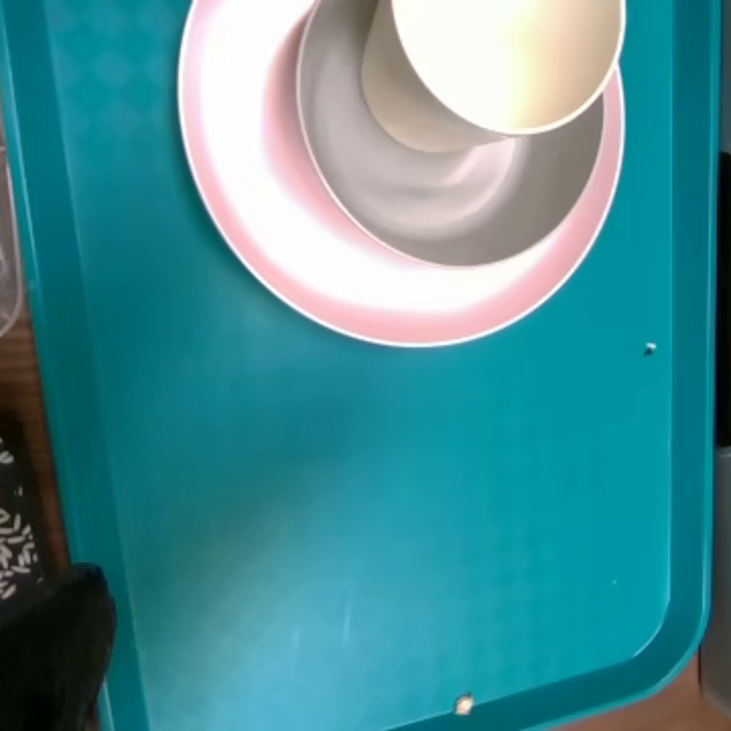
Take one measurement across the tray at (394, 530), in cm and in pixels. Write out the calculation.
Real size ~ 30.1 cm
Edges: (42, 364), (712, 367)
Apparent size = sqrt((712 - 42)**2 + (367 - 364)**2) = 670 px
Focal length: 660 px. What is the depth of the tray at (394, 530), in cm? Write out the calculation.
Depth = focal length * real size / apparent size = 660 * 30.1 / 670 = 29.7 cm
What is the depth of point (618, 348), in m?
0.332
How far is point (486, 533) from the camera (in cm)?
32.3
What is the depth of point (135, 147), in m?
0.251
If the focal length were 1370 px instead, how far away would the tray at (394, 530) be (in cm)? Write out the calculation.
Depth = focal length * real size / apparent size = 1370 * 30.1 / 670 = 61.5 cm
